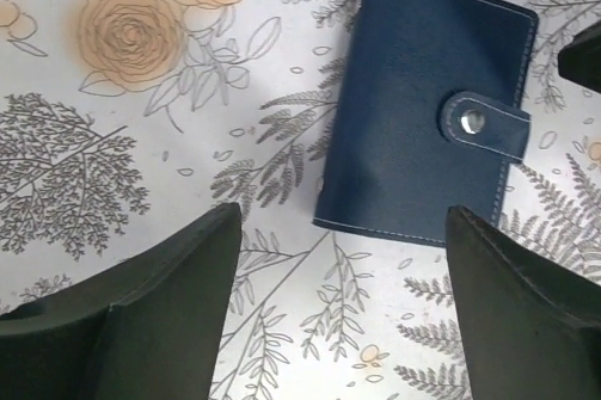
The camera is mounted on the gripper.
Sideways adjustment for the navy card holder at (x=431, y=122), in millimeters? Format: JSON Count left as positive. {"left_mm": -34}
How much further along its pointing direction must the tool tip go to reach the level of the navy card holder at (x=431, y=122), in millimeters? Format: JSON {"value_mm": 57}
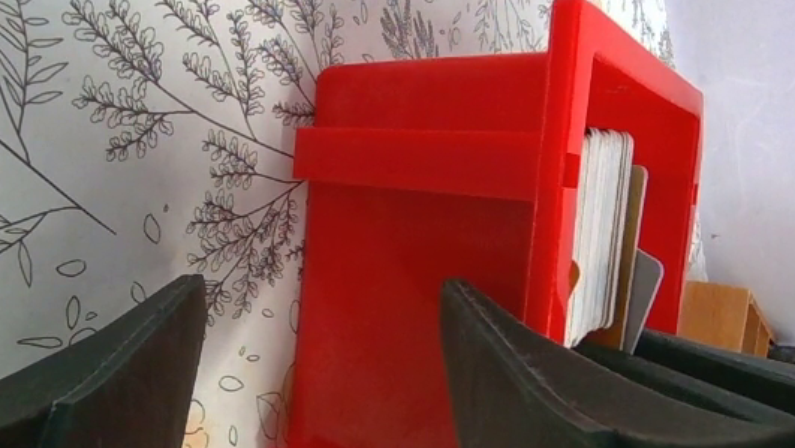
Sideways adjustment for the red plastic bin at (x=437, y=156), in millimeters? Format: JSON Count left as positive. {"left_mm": -27}
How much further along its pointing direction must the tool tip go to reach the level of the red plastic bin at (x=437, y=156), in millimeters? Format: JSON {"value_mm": 24}
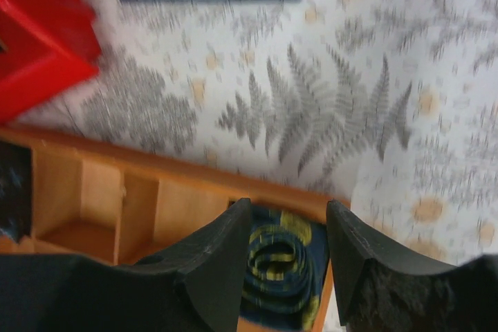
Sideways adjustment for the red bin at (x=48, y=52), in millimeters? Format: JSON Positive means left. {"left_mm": 182}
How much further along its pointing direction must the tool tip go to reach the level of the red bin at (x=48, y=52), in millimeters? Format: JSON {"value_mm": 129}
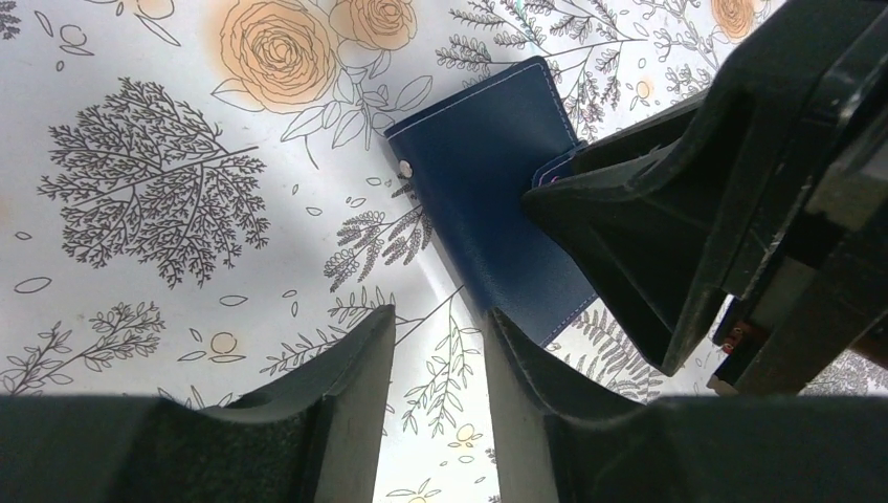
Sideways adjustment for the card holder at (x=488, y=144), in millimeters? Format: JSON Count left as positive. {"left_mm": -18}
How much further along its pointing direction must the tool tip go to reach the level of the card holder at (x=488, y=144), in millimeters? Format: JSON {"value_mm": 62}
